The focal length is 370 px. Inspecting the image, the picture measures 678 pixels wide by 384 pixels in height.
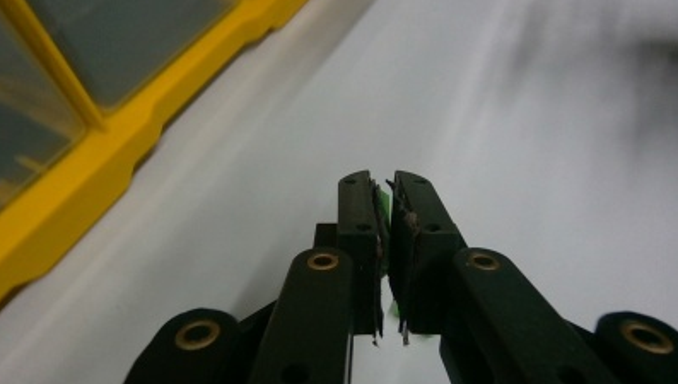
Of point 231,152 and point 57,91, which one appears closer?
point 57,91

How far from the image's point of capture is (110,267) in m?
0.156

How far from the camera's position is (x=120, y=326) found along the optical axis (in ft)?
0.472

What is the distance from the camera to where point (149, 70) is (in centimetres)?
17.8

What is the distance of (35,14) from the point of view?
122mm

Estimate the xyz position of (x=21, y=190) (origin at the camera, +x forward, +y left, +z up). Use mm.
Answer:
(143, 121, 1)

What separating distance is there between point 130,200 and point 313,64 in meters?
0.132

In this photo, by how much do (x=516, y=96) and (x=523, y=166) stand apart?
56 mm

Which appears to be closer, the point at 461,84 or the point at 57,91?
the point at 57,91

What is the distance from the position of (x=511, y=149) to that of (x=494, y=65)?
72 mm

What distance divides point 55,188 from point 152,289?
54 millimetres

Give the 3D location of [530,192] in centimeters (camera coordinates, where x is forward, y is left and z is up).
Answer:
(19.3, -10.1, 0.0)

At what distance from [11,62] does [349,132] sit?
0.460 feet

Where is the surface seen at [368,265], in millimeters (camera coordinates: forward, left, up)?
(82, -6, -16)

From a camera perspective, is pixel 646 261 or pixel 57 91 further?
pixel 646 261

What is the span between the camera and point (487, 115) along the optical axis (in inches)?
8.71

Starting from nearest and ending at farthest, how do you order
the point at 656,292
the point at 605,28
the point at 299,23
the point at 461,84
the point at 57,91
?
the point at 57,91
the point at 656,292
the point at 461,84
the point at 299,23
the point at 605,28

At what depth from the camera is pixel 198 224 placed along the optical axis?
169 mm

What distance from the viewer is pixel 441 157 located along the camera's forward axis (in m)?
0.201

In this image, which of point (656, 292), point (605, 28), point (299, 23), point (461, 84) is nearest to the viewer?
point (656, 292)

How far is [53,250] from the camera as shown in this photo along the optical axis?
149 millimetres

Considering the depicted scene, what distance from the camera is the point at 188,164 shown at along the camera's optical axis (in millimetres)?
186

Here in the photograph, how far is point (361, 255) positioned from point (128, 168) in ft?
0.448
